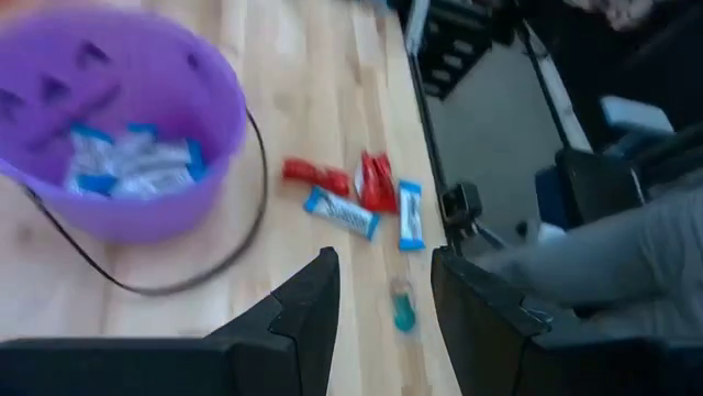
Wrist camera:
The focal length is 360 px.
What's the depth to the purple bucket located at (121, 121) (inches)? Digits only. -> 14.2
Can you tell if the spot at (399, 255) is closer to the camera than the spot at (198, 118)? Reply YES or NO. -> NO
What distance is there between the spot at (137, 160) and the purple bucket located at (121, 121) (inches)? Digits only. -> 1.9
